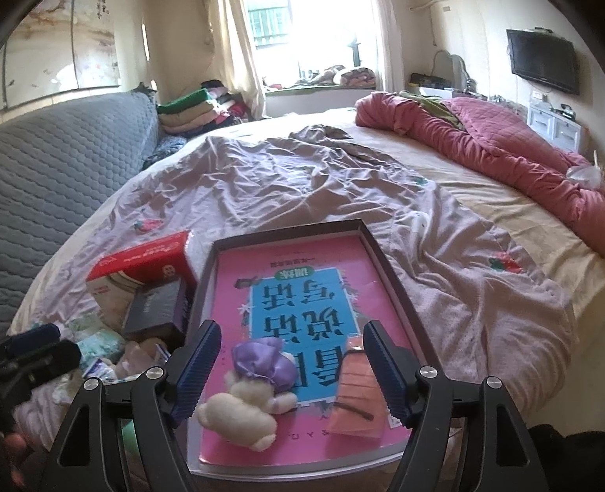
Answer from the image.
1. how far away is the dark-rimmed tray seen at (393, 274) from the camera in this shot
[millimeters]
259 mm.
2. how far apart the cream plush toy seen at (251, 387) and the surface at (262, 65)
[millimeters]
3761 mm.
